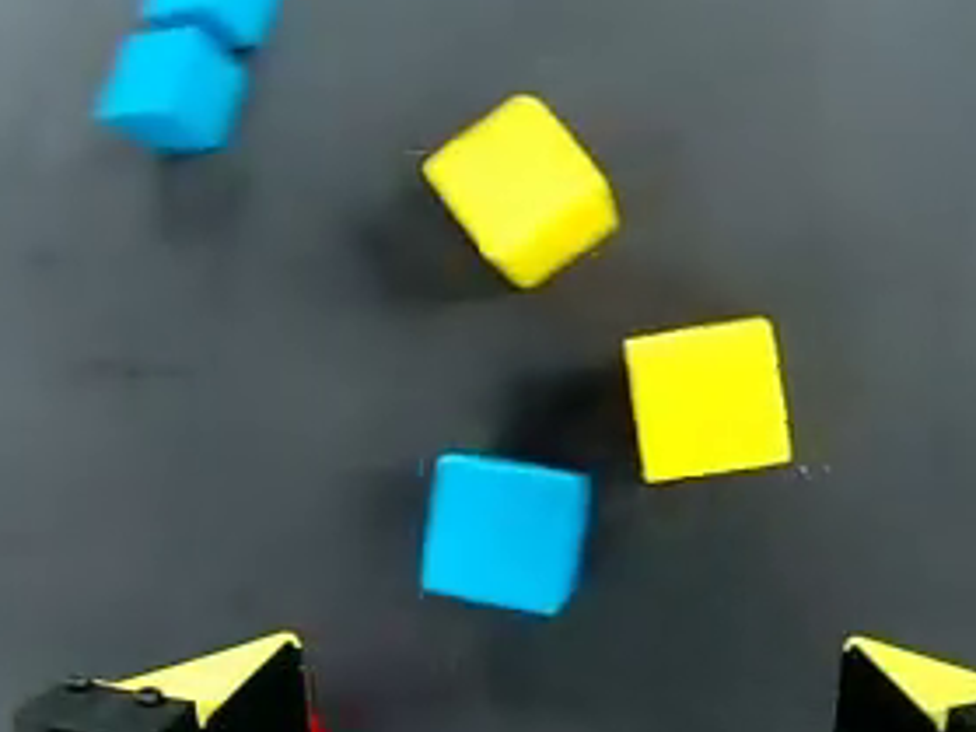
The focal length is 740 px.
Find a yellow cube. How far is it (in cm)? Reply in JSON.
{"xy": [515, 180], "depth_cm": 16.0}
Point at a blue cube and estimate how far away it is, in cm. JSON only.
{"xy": [508, 523], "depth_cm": 15.1}
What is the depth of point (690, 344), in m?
0.149
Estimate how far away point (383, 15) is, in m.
0.207
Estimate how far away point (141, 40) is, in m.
0.187
